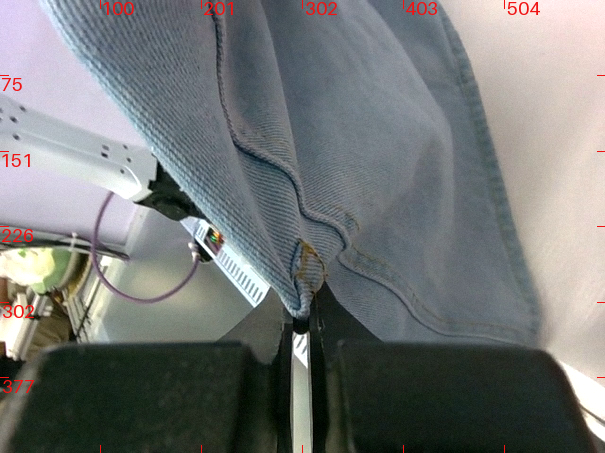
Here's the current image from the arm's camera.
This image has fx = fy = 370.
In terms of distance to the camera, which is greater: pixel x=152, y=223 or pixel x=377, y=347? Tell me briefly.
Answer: Pixel x=152, y=223, I'd say.
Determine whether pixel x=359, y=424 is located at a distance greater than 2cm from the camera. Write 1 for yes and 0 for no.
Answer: 1
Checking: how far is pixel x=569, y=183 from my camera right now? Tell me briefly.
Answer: About 30.5cm.
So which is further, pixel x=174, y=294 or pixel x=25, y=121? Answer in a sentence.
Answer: Pixel x=174, y=294 is more distant.
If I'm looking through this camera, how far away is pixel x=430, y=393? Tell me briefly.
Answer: Close to 3.2cm.
